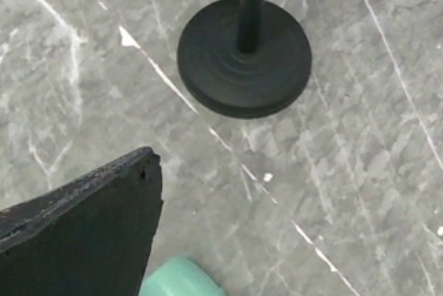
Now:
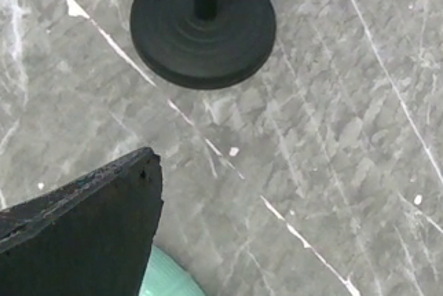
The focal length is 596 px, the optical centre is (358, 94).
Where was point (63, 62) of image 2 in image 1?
[115, 88]
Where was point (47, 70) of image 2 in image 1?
[100, 95]
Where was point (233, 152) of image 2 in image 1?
[267, 177]
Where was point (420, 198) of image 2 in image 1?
out of view
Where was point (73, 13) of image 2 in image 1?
[126, 43]
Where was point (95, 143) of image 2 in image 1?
hidden
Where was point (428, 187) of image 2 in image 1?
out of view
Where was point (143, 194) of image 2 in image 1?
on the gripper
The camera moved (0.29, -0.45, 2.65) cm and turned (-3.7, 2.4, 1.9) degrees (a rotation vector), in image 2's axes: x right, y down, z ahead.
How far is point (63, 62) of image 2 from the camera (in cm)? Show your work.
In image 1: (115, 88)
Lens distortion: small
With the camera's turn undone = (115, 88) rotated by (3.7, -2.4, -1.9) degrees = (84, 58)
Disparity in x = 84 - 63 = 21 px
Pixels from centre = 84 - 358 = -274 px
Depth = (focal length * move right - pixels from centre * move ahead) / disparity = (596 * 0.29 - (-274) * 2.65) / 21 = (172.84 - (-726.1)) / 21 = 898.94 / 21 = 42.8 cm
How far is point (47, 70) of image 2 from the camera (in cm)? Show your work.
In image 1: (100, 95)
Lens distortion: small
With the camera's turn undone = (100, 95) rotated by (3.7, -2.4, -1.9) degrees = (69, 65)
Disparity in x = 69 - 47 = 22 px
Pixels from centre = 69 - 358 = -289 px
Depth = (focal length * move right - pixels from centre * move ahead) / disparity = (596 * 0.29 - (-289) * 2.65) / 22 = (172.84 - (-765.85)) / 22 = 938.69 / 22 = 42.7 cm
